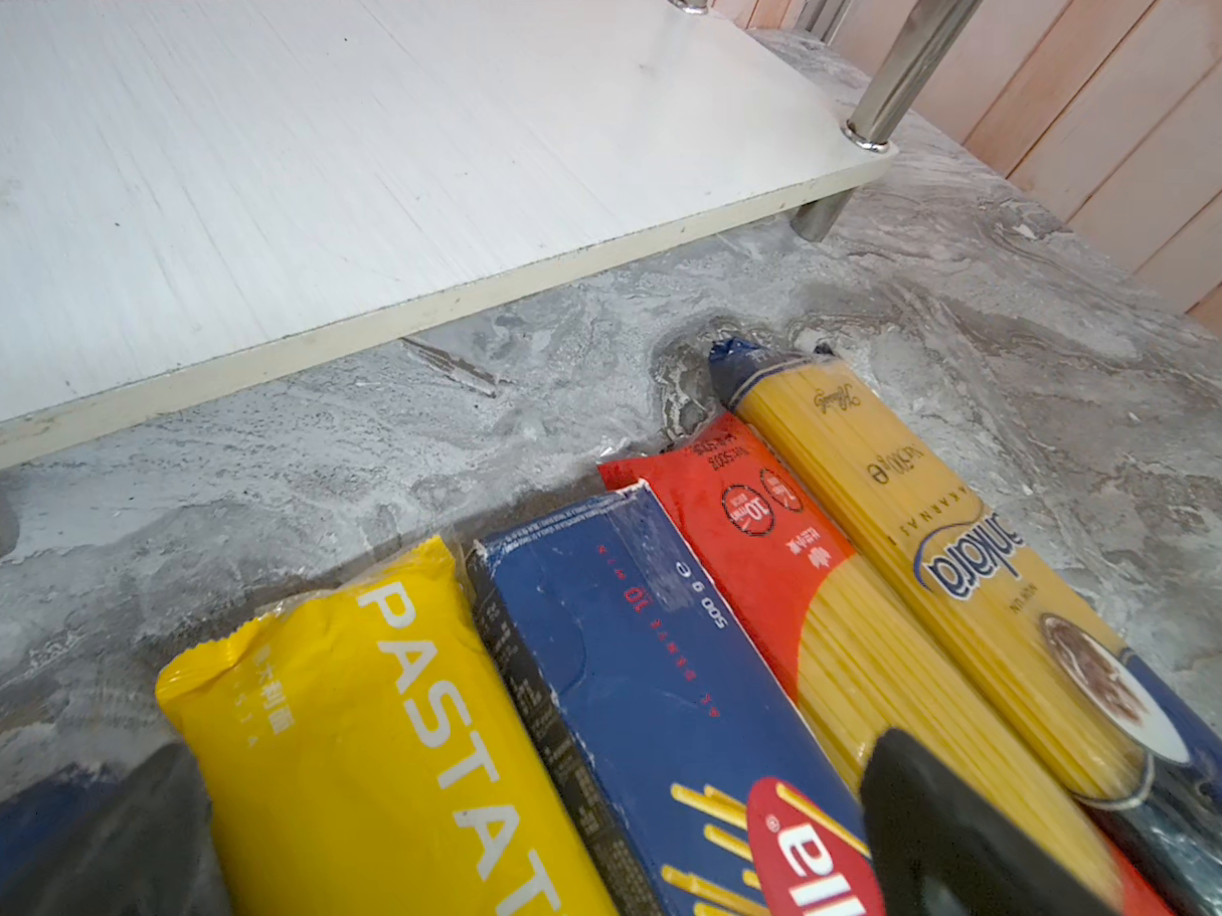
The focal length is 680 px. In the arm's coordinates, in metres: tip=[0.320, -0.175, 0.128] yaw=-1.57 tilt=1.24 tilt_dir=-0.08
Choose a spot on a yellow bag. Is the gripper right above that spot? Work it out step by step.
Yellow bag: at (400, 853)
Going straight down, the gripper lands at: (444, 893)
Gap right in the image: about -0.011 m
Gap up in the image: about 0.007 m
Image right, in the arm's axes = (cos(yaw), sin(yaw)) = (cos(-1.57), sin(-1.57)) = (0.001, -1.000)
Image up, in the arm's axes = (-sin(yaw), cos(yaw)) = (1.000, 0.001)
Move = gap right * image right + gap up * image up = -0.011 * (0.001, -1.000) + 0.007 * (1.000, 0.001) = (0.007, 0.011) m
New position = tip + move = (0.320, -0.175) + (0.007, 0.011) = (0.327, -0.164) m
Length of the move = sqrt(0.007^2 + 0.011^2) = 0.013 m
Lined up (within 0.02 m)? 0.013 < 0.02, so yes
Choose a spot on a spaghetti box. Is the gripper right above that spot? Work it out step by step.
Spaghetti box: at (715, 810)
Going straight down, the gripper lands at: (444, 893)
Gap right in the image: about 0.067 m
Gap up in the image: about 0.017 m
Image right, in the arm's axes = (cos(yaw), sin(yaw)) = (cos(-1.57), sin(-1.57)) = (0.001, -1.000)
Image up, in the arm's axes = (-sin(yaw), cos(yaw)) = (1.000, 0.001)
Move = gap right * image right + gap up * image up = 0.067 * (0.001, -1.000) + 0.017 * (1.000, 0.001) = (0.017, -0.067) m
New position = tip + move = (0.320, -0.175) + (0.017, -0.067) = (0.337, -0.242) m
Length of the move = sqrt(0.017^2 + (-0.067)^2) = 0.069 m
Lined up (within 0.02 m)? 0.069 >= 0.02, so no
